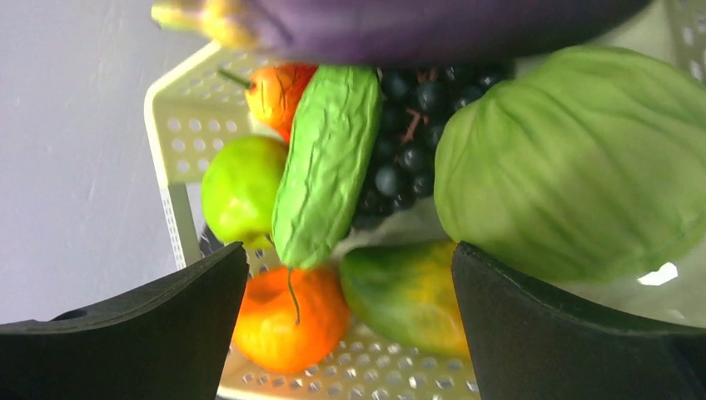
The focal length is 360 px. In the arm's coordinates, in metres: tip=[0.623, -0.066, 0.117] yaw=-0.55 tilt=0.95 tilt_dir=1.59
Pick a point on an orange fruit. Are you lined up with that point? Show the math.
Orange fruit: at (285, 346)
Where the gripper would land if lowered vertically: (428, 223)
Offset right in the picture ~ -0.061 m
Offset up in the picture ~ -0.070 m
Picture right, in the arm's axes = (cos(yaw), sin(yaw)) = (cos(-0.55), sin(-0.55)) = (0.853, -0.523)
Picture up, in the arm's axes = (-sin(yaw), cos(yaw)) = (0.523, 0.853)
Move = offset right * picture right + offset up * picture up = -0.061 * (0.853, -0.523) + (-0.070) * (0.523, 0.853) = (-0.089, -0.028) m
Target = tip + move = (0.623, -0.066) + (-0.089, -0.028) = (0.534, -0.094) m
Length of the move = sqrt((-0.089)**2 + (-0.028)**2) = 0.093 m
Lined up (within 0.02 m)? 0.093 >= 0.02, so no
